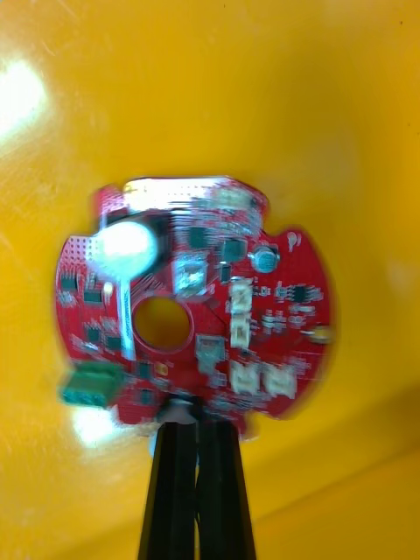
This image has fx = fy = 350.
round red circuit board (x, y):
(201, 306)
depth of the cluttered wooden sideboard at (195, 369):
not visible
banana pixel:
banana not found
